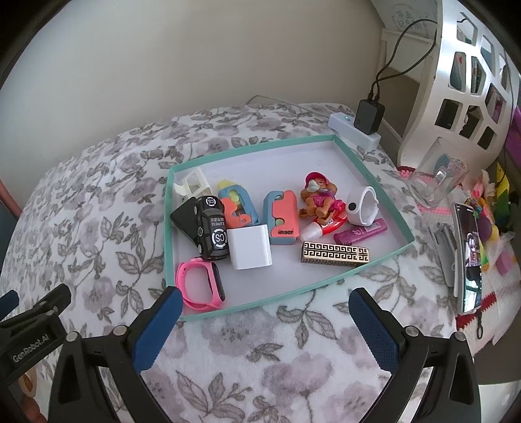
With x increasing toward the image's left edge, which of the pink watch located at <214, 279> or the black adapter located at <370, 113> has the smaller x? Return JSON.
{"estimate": "the black adapter"}
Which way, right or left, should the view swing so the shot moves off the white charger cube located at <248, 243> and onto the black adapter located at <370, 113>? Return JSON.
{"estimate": "right"}
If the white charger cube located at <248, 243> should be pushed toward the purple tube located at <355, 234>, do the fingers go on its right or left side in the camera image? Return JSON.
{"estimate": "left"}
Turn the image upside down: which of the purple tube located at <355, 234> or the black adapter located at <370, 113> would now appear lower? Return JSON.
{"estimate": "the black adapter"}
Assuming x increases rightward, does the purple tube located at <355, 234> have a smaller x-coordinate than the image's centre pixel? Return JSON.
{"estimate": "no"}
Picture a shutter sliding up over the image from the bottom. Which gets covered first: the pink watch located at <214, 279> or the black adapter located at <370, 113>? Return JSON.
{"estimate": "the pink watch"}
